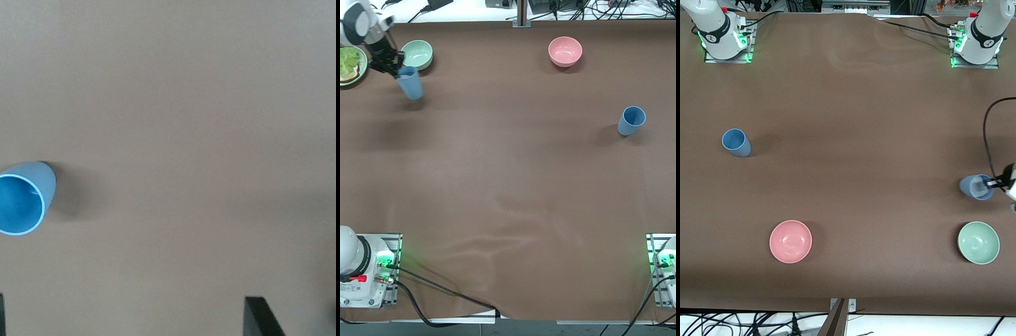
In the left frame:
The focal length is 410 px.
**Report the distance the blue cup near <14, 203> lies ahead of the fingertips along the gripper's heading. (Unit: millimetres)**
The blue cup near <14, 203>: 380mm.

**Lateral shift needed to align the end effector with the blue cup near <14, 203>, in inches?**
Just about 6.9in left.

